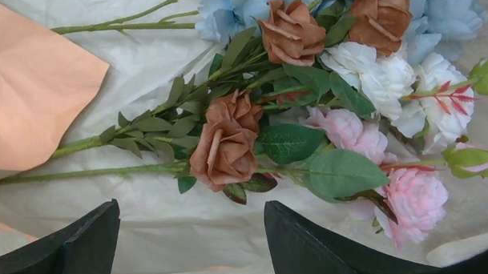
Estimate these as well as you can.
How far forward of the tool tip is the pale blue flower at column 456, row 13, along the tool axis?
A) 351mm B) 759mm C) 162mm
C
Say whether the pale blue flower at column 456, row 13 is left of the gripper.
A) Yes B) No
B
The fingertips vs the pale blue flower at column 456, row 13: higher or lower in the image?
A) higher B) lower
B
